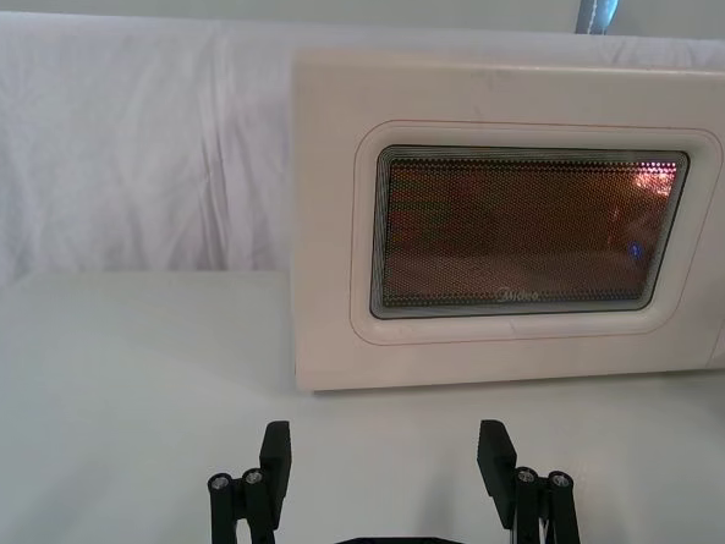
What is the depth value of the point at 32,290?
About 55.7 cm.

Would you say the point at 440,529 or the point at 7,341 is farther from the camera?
The point at 7,341.

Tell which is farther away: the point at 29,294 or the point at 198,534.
The point at 29,294.

